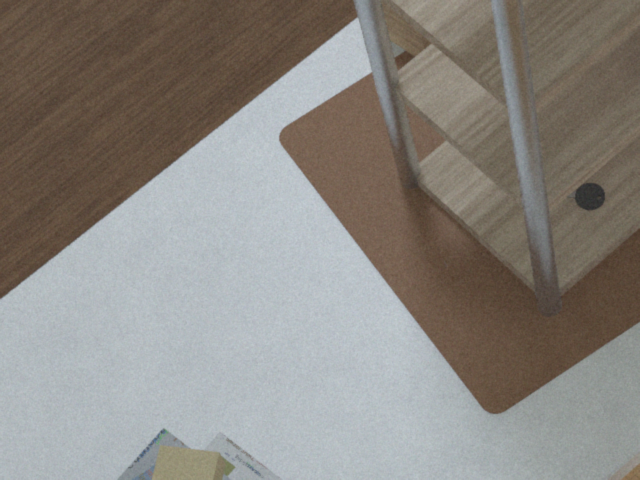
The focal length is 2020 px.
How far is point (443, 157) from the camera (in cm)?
181.4
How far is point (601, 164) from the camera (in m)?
1.62
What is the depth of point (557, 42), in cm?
149.3
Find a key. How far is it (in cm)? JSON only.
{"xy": [589, 196], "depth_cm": 176.7}
